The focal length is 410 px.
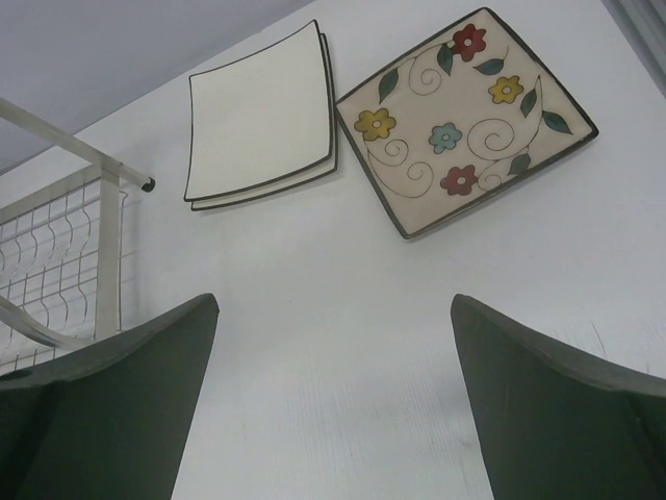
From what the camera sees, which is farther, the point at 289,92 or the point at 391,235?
the point at 289,92

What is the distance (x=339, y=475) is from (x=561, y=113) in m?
0.42

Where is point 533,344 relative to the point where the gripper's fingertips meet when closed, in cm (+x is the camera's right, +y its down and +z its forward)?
(4.8, 0.3, -5.5)

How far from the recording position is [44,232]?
700mm

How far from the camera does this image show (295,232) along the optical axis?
498mm

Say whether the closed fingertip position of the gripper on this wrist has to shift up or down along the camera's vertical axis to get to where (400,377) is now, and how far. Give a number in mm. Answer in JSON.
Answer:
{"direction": "down", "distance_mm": 103}

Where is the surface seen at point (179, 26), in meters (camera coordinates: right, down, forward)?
(-0.239, -0.354, 0.621)

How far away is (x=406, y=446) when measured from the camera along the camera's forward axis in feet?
1.25

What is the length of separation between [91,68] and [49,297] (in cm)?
37.8

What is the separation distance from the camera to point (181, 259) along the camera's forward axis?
55.9cm

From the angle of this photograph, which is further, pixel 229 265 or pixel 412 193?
pixel 229 265

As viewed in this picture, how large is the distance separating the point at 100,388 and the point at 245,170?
47.2cm

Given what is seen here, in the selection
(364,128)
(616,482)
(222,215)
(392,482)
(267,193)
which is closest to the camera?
(616,482)

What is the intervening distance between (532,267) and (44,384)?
0.39 metres

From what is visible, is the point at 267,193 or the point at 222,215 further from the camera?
the point at 222,215

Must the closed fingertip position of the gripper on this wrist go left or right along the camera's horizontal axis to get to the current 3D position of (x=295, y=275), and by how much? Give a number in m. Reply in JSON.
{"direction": "left", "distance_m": 0.045}

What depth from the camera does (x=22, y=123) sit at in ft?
1.52

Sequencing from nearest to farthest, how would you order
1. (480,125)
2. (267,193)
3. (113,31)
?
(480,125)
(267,193)
(113,31)

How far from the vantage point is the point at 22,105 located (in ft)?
2.29

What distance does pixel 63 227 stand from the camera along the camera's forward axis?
67.9cm

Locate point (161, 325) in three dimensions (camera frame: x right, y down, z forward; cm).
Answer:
(-4.6, 1.9, 10.9)

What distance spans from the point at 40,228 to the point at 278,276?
19.69 inches

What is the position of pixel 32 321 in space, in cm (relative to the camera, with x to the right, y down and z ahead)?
(-29.9, 6.5, 39.8)

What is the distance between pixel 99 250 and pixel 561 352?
56.4cm

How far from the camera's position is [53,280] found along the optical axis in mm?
655

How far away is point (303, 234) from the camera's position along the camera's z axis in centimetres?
49.3

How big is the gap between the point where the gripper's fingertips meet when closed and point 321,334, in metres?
0.31
